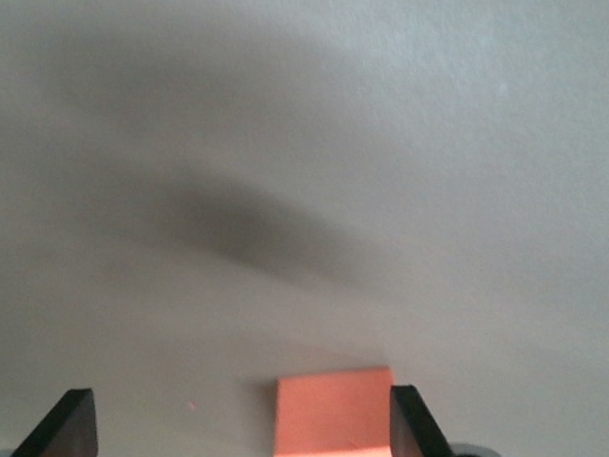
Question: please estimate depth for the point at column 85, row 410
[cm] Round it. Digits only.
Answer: 14

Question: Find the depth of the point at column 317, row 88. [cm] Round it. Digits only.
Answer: 23

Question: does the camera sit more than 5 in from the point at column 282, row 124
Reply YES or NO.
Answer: YES.

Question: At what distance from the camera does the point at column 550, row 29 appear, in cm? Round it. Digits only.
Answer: 22

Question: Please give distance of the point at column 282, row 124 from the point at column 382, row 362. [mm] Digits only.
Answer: 140

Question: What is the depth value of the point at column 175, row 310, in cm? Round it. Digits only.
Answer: 27

